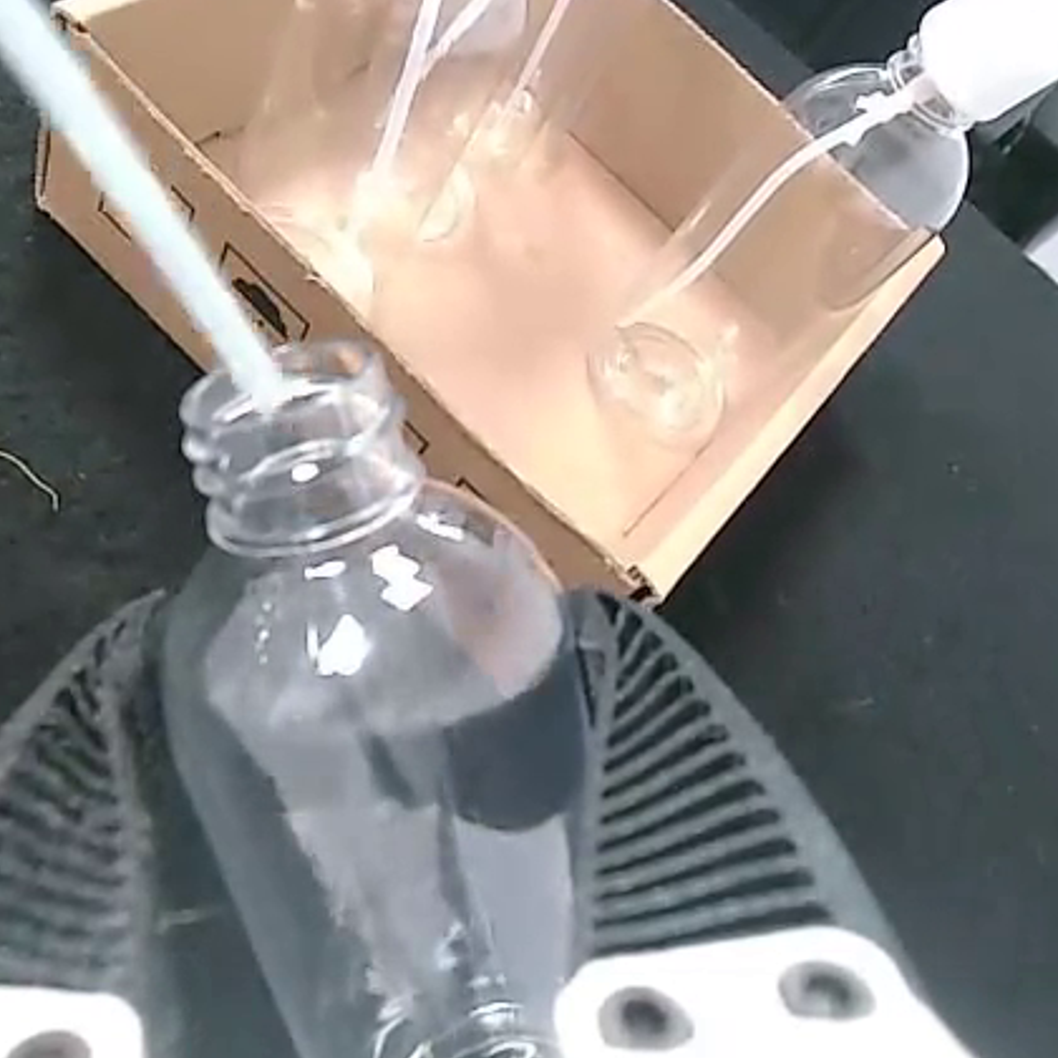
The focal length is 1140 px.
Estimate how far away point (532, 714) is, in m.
0.120
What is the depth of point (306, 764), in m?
0.118
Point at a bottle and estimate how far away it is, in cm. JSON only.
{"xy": [893, 122], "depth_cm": 21.9}
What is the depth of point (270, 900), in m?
0.122
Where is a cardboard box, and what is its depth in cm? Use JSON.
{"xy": [484, 328], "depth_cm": 28.0}
